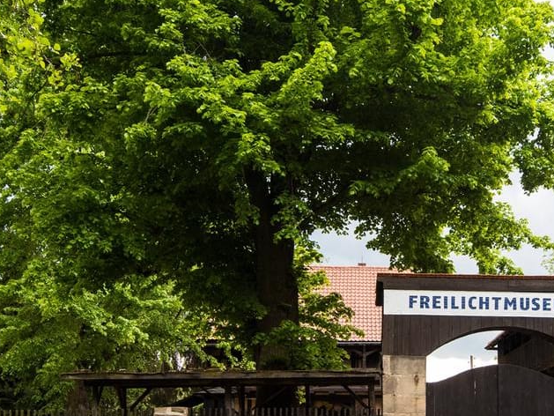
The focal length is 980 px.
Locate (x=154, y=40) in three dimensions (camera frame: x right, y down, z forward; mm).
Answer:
(-1995, -2774, 16577)

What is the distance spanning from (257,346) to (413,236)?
3.81 meters

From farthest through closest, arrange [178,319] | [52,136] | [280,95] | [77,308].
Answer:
[178,319] > [77,308] > [52,136] > [280,95]

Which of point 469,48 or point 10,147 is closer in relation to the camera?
point 469,48

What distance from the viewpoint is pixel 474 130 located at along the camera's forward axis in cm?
1832

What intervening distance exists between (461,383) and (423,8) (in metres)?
6.74

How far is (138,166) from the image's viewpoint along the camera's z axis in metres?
18.5

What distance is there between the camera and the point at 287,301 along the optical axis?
19681mm

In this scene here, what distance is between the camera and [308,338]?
19.2 meters

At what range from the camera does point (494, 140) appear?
60.2 feet

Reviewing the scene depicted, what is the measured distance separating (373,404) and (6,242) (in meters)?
12.2

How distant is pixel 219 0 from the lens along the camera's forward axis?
17.3 meters

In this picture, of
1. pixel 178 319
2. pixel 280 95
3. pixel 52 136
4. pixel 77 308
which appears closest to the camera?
pixel 280 95

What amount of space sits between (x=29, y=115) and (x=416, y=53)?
25.6 ft

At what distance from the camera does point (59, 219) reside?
19.1 m

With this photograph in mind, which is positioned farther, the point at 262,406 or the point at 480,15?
the point at 262,406

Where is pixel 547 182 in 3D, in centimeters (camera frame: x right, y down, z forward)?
(528, -49, 1870)

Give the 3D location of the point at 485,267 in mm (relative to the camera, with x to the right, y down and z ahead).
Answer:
(4263, 1210, 19702)

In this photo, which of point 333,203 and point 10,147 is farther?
point 10,147

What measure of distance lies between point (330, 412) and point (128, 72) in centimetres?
719

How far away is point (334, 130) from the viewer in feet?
54.2

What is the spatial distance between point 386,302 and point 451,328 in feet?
4.11

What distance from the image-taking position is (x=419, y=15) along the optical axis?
16.1m
